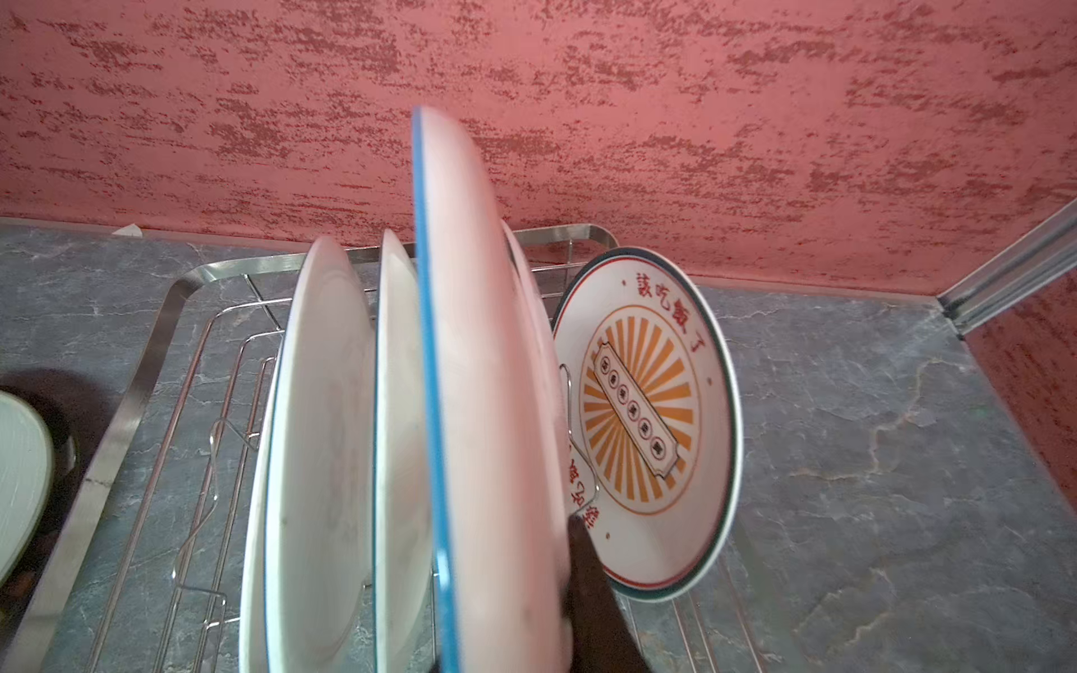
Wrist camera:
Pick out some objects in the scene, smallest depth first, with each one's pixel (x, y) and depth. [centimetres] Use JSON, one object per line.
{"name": "white plate", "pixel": [403, 524], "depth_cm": 11.0}
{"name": "white plate", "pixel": [318, 559], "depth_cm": 11.7}
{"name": "white plate", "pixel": [252, 651], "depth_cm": 11.8}
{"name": "white plate", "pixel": [654, 403], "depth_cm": 20.8}
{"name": "metal wire dish rack", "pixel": [185, 426], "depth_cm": 31.1}

